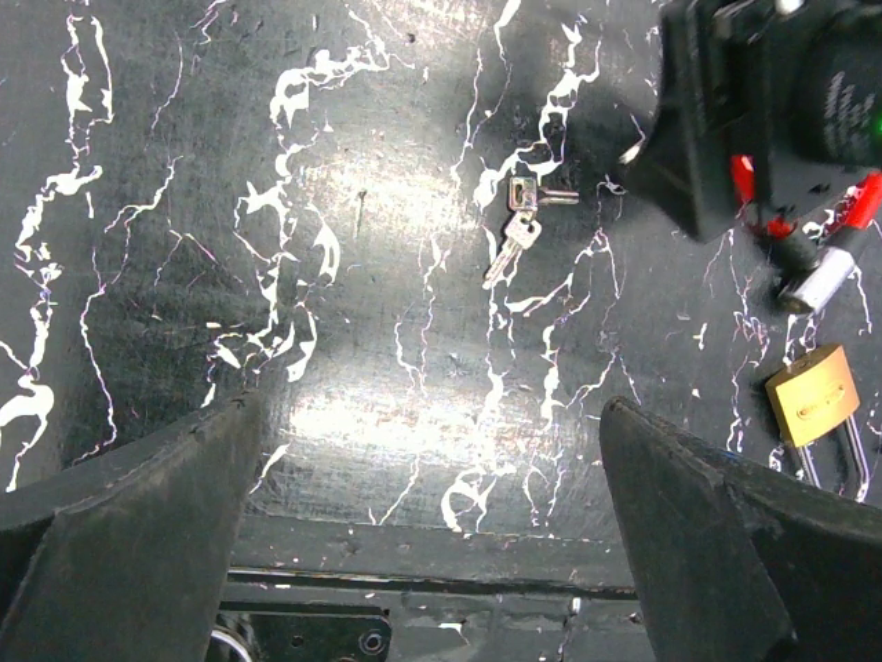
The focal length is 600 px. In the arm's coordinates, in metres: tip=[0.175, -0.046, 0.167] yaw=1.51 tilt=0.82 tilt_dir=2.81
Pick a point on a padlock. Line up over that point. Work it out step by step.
Padlock: at (811, 389)
Spot straight below the gripper: (345, 343)
Error right in the picture: about 0.284 m
Error up in the picture: about -0.034 m
Picture right, in the arm's axes = (cos(yaw), sin(yaw)) = (cos(1.51), sin(1.51)) = (0.061, 0.998)
Picture up, in the arm's axes = (-sin(yaw), cos(yaw)) = (-0.998, 0.061)
Move = error right * picture right + error up * picture up = 0.284 * (0.061, 0.998) + (-0.034) * (-0.998, 0.061) = (0.051, 0.281) m
Goal = tip + move = (0.175, -0.046) + (0.051, 0.281) = (0.226, 0.235) m
Distance to move = sqrt(0.051^2 + 0.281^2) = 0.286 m
Lined up before moving (within 0.02 m)? 0.286 >= 0.02, so no
